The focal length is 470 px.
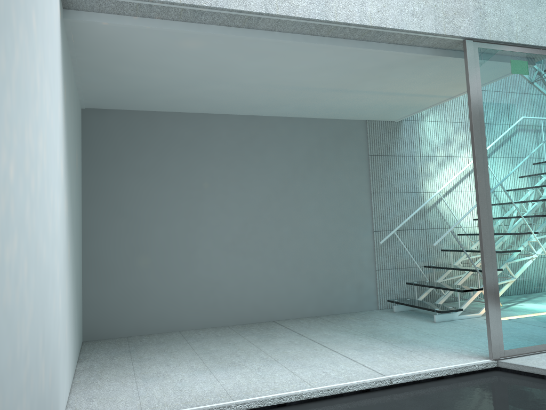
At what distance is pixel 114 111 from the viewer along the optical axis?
167 inches

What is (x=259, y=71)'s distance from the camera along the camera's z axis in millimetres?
3425

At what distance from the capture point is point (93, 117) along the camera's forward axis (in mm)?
4177

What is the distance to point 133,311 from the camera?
162 inches

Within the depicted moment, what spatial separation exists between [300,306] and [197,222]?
51.4 inches

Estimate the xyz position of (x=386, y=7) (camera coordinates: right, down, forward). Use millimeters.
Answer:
(695, -1104, 2887)

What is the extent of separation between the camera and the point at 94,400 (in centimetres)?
250

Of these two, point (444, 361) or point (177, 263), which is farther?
point (177, 263)

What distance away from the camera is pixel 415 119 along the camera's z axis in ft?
17.4

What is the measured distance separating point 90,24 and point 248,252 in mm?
2571

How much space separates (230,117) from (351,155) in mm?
1347

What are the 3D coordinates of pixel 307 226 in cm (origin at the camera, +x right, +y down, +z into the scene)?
(35, 38, 474)

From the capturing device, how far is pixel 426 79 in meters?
3.77

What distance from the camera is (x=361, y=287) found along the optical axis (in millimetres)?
4870

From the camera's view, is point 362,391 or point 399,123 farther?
point 399,123

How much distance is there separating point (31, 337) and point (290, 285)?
135 inches

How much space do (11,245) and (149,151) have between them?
3.29m

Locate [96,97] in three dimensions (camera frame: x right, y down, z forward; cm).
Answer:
(-145, -74, 388)

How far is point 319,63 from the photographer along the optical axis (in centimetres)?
330

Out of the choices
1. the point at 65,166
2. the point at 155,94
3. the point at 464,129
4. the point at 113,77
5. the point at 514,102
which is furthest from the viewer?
the point at 464,129

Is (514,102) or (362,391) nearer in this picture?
(362,391)

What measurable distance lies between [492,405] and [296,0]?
93.3 inches

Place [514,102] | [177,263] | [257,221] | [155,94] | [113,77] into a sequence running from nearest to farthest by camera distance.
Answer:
[514,102], [113,77], [155,94], [177,263], [257,221]
